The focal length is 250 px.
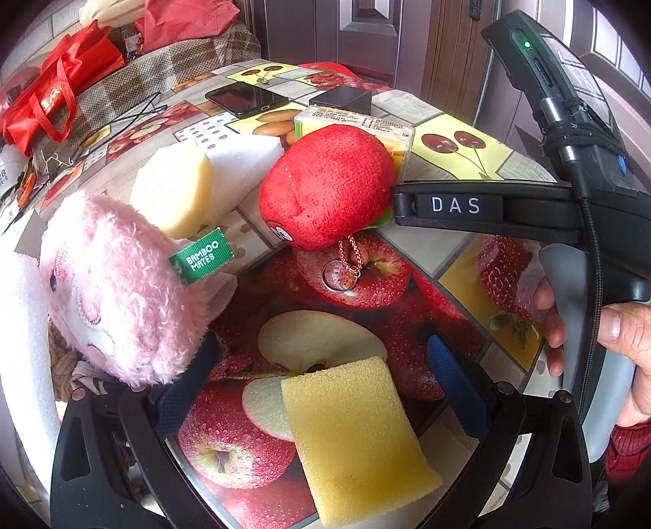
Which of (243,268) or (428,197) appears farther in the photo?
(243,268)

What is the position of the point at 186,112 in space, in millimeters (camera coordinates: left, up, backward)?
(206, 233, -287)

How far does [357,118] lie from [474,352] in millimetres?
149

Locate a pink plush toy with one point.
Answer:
(118, 293)

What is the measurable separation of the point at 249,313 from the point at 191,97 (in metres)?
0.440

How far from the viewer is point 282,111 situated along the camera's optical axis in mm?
264

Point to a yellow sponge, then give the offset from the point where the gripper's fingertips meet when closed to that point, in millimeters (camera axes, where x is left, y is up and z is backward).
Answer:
[358, 443], offset (-12, -21, 67)

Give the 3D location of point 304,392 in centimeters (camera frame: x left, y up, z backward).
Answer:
(0.6, -4.2, -7.5)

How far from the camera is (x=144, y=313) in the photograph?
0.062 m

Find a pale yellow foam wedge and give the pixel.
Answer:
(175, 191)

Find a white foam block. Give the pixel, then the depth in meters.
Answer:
[240,158], 0.154 meters

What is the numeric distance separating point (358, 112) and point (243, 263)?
184 mm

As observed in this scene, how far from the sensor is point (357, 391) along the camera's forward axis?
75 millimetres

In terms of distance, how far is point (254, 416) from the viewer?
0.301 ft

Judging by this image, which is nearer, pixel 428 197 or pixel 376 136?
pixel 428 197

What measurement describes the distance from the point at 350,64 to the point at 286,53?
20.3 cm

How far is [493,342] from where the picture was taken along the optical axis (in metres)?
0.107

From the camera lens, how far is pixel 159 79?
0.416 m

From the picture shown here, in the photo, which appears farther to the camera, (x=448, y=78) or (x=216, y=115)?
(x=448, y=78)

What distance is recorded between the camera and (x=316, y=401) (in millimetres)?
73

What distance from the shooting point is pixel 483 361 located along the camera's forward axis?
0.336ft
